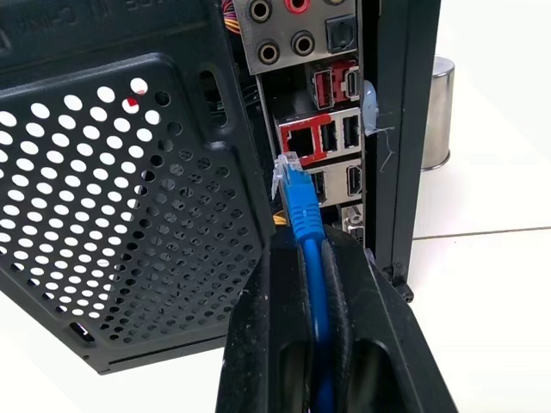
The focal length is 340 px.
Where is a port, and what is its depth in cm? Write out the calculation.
Location: (328, 131)
Opposite edges: (327, 124), (330, 151)
Apparent size = sqrt((330 - 327)^2 + (151 - 124)^2) = 27 px
Actual size ≈ 1.1 cm
Depth = focal length * actual size / apparent size = 340 * 1.1 / 27 = 13.9 cm
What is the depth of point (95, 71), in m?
0.101
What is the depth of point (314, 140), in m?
0.128
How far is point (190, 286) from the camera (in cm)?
16.3
